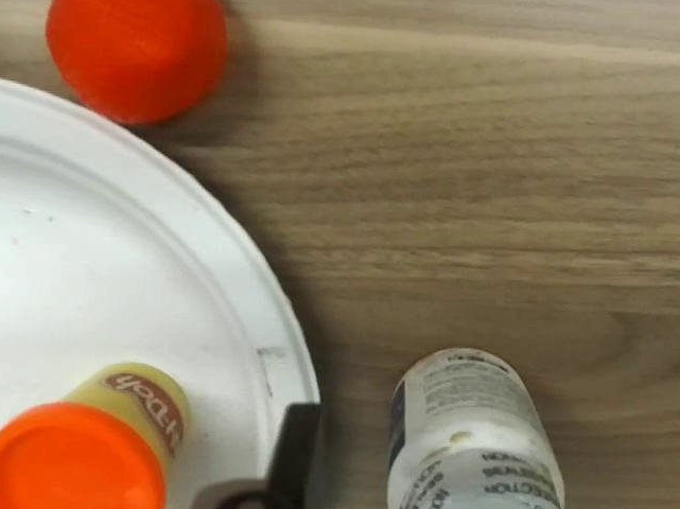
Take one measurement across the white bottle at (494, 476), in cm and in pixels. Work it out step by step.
Physical span ≈ 4.4 cm
Opposite edges: (386, 486), (560, 470)
Apparent span = sqrt((560 - 386)^2 + (486 - 470)^2) = 175 px
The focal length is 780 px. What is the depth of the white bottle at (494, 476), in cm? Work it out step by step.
Depth = focal length * physical span / apparent span = 780 * 4.4 / 175 = 19.6 cm
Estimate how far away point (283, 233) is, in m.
0.24
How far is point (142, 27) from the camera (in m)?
0.19
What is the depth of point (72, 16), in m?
0.19
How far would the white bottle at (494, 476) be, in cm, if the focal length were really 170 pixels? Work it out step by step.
Depth = focal length * physical span / apparent span = 170 * 4.4 / 175 = 4.3 cm
